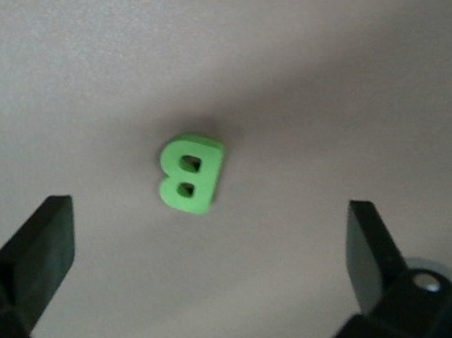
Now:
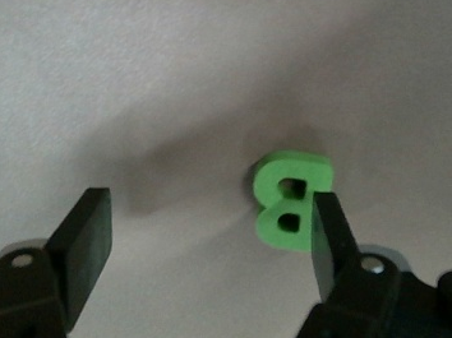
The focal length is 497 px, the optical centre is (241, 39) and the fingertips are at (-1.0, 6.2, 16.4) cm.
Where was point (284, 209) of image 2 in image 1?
[182, 179]
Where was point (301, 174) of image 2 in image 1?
[198, 153]
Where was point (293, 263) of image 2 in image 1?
[192, 222]
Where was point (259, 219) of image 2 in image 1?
[163, 186]
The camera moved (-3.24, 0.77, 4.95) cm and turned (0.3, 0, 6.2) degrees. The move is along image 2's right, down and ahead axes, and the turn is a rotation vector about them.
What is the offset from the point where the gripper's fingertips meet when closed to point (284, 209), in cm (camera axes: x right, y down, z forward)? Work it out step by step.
Same point in image 1: (182, 179)
Lens distortion: small
Corrected for the turn = (182, 179) rotated by (-0.3, 0, -6.2) degrees = (198, 187)
Parallax in x = 198 - 284 = -86 px
Pixels from centre = 198 - 241 = -43 px
Depth = (focal length · move right - pixels from centre · move ahead) / parallax = (497 · (-3.24) - (-43) · 4.95) / (-86) = (-1610.28 - (-212.85)) / (-86) = -1397.43 / (-86) = 16.2 cm
Right of the camera = (x - centre x) · depth / focal length = (284 - 241) · 16.2 / 497 = 1.4 cm
Down from the camera = (y - centre y) · depth / focal length = (209 - 39) · 16.2 / 497 = 5.5 cm
Offset = (right, down, depth) - fingertips = (1.4, 5.5, 16.2) - (-1.0, 6.2, 16.4) = (2.4, -0.7, -0.2) cm
If I closed now, would that point be between the fingertips? maybe
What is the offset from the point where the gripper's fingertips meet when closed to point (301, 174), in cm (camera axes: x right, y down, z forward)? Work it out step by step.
Same point in image 1: (198, 153)
Lens distortion: small
Corrected for the turn = (198, 153) rotated by (-0.3, 0, -6.2) degrees = (211, 160)
Parallax in x = 211 - 301 = -90 px
Pixels from centre = 211 - 241 = -30 px
Depth = (focal length · move right - pixels from centre · move ahead) / parallax = (497 · (-3.24) - (-30) · 4.95) / (-90) = (-1610.28 - (-148.5)) / (-90) = -1461.78 / (-90) = 16.2 cm
Right of the camera = (x - centre x) · depth / focal length = (301 - 241) · 16.2 / 497 = 2.0 cm
Down from the camera = (y - centre y) · depth / focal length = (174 - 39) · 16.2 / 497 = 4.4 cm
Offset = (right, down, depth) - fingertips = (2.0, 4.4, 16.2) - (-1.0, 6.2, 16.4) = (3.0, -1.8, -0.2) cm
If I closed now, would that point be between the fingertips? maybe
